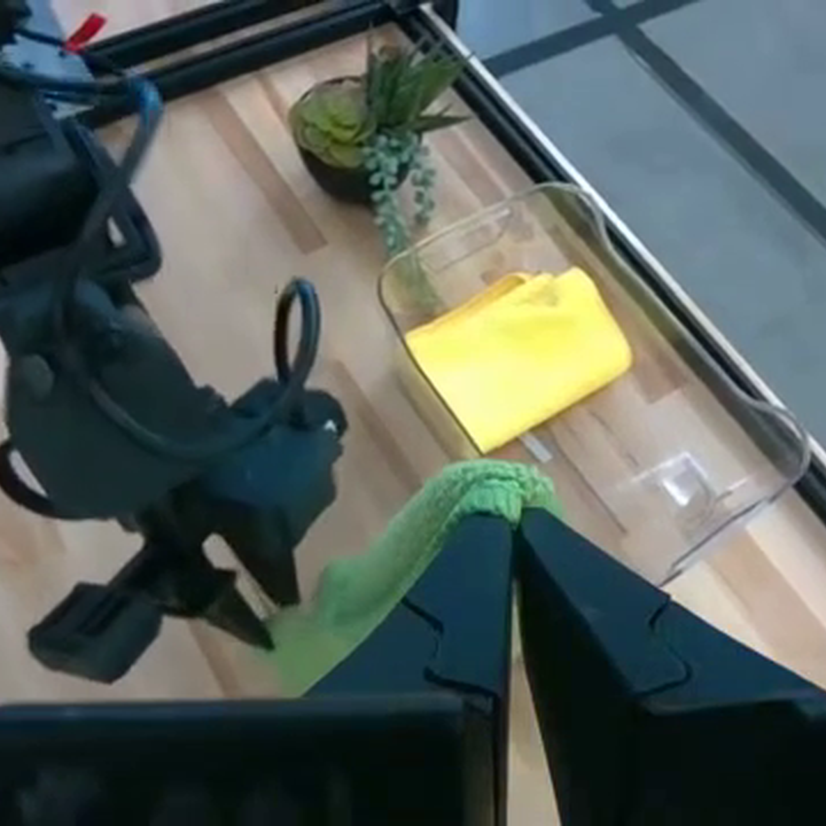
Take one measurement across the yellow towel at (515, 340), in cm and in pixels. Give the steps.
Actual size ~ 10.5 cm
Edges: (485, 290), (558, 412)
Size in pixels = sqrt((558 - 485)**2 + (412 - 290)**2) = 142 px
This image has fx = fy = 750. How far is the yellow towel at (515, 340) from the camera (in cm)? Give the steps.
Depth = focal length * actual size / size in pixels = 750 * 10.5 / 142 = 55.5 cm
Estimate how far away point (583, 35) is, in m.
2.080
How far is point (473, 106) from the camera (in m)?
0.677
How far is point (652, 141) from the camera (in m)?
1.930
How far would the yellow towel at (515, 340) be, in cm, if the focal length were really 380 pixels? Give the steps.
Depth = focal length * actual size / size in pixels = 380 * 10.5 / 142 = 28.1 cm
